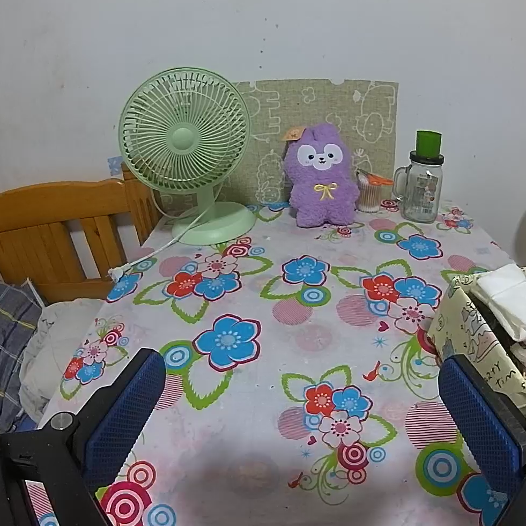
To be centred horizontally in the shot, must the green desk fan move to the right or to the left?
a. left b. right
b
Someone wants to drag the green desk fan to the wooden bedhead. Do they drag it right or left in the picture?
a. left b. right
a
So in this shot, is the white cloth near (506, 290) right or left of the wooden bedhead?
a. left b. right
b
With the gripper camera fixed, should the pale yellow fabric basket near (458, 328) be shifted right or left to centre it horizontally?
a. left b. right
a
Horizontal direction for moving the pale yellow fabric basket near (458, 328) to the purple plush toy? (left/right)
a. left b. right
a
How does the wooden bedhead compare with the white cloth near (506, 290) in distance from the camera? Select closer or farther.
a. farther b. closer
a
